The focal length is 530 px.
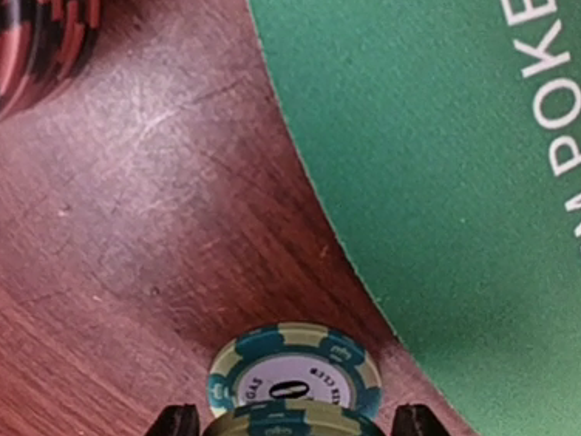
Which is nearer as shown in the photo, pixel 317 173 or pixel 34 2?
pixel 34 2

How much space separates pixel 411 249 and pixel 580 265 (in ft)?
0.127

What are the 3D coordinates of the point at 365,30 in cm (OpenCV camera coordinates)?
(1.3, -3.1, 8.3)

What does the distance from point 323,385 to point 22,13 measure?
0.092 meters

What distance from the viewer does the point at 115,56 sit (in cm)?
8.8

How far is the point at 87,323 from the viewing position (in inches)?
4.44

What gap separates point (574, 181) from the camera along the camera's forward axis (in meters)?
0.093

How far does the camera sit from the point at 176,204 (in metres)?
0.100

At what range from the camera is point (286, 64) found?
0.282 ft

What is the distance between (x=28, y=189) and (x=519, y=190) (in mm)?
98

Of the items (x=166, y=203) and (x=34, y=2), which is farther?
(x=166, y=203)

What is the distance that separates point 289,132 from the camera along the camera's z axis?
3.59 inches

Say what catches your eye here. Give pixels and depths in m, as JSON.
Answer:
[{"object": "green mat", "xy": [479, 19], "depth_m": 0.082}]

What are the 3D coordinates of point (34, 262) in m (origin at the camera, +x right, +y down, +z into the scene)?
(-0.056, 0.011, 0.107)

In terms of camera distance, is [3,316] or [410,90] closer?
[410,90]

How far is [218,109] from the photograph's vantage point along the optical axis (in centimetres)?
9.2

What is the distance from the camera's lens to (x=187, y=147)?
0.312 ft

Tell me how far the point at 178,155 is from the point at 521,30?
6.7 centimetres
